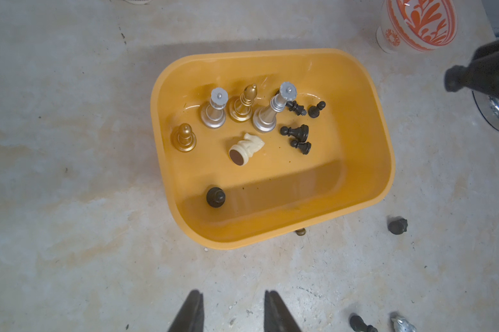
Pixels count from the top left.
- distance from fingertips to the cream knight near x=247, y=147 (millimeters): 170
